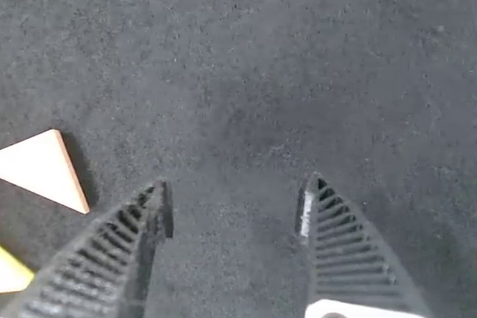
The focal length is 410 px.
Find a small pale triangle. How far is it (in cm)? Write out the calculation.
Pixel: (37, 164)
Endpoints: (27, 190), (52, 130)
Apparent span = √((52 - 27)² + (190 - 130)²) = 65 px
Physical span ≈ 2.6 cm
Distance = focal length · physical span / apparent span = 410 · 2.6 / 65 = 16.4 cm
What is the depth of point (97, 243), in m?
0.098
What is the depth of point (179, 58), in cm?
16.8
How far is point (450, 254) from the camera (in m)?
0.166
